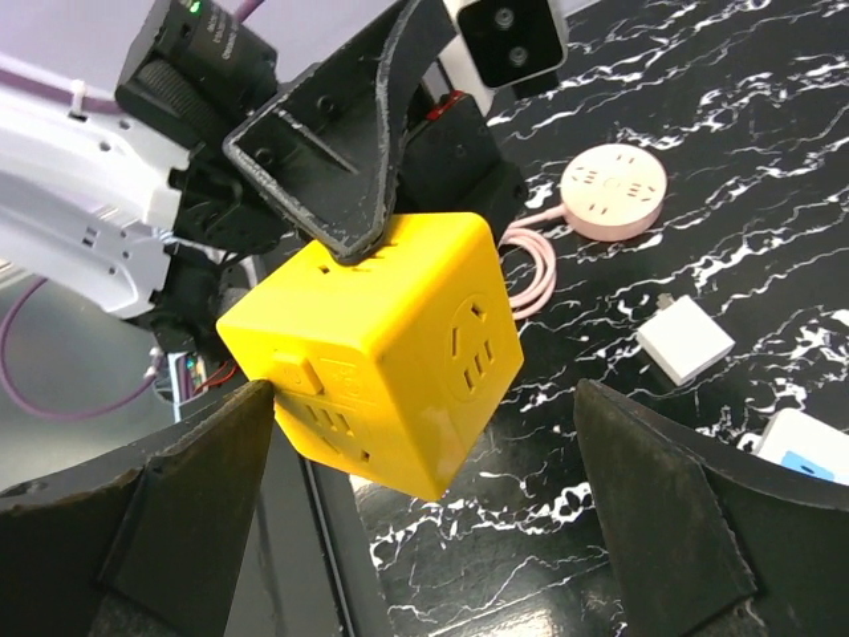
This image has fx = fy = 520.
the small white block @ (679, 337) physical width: 5.7 centimeters
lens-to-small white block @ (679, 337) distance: 43.7 centimeters
